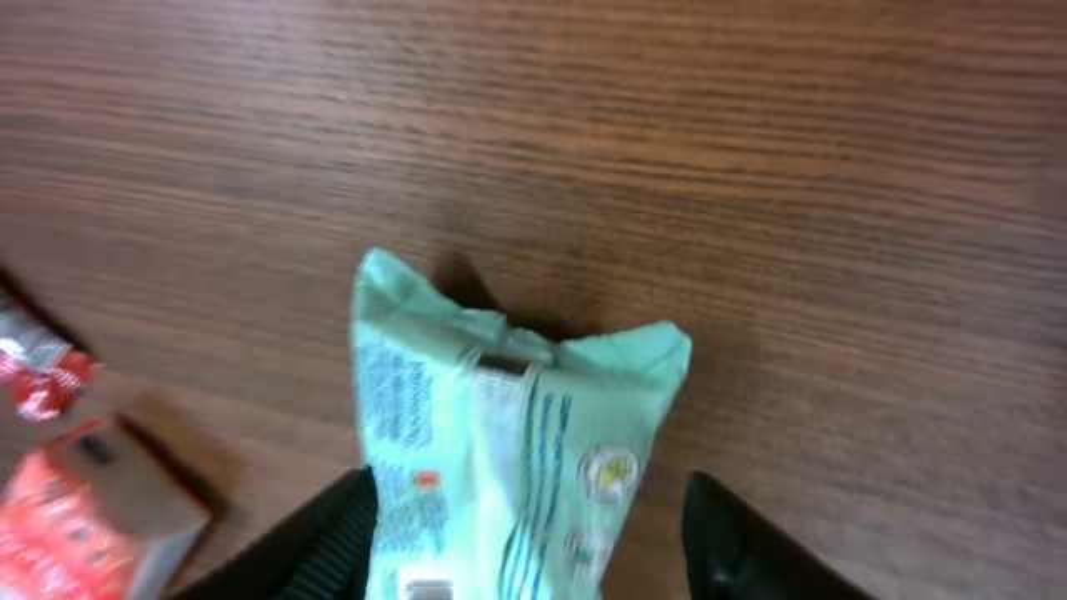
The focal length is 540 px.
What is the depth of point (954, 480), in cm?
12.9
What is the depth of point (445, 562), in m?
0.114
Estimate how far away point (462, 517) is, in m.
0.113
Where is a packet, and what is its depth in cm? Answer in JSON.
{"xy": [509, 419], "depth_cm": 10.8}
